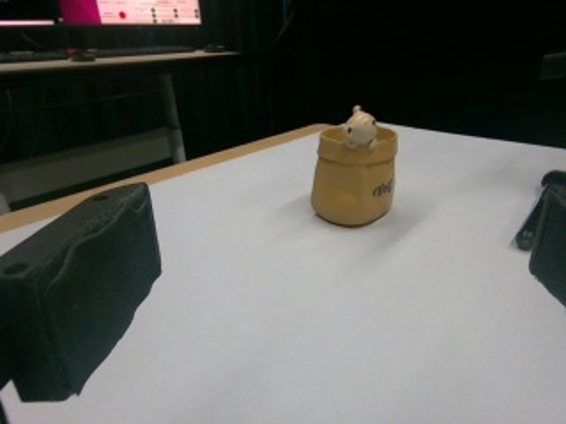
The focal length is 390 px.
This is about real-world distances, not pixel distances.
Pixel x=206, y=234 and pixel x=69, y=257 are 29.5 centimetres apart.
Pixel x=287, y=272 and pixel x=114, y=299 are 22.4 centimetres apart.
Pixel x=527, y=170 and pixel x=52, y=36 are 180.8 centimetres apart.
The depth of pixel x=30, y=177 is 159.8 centimetres.
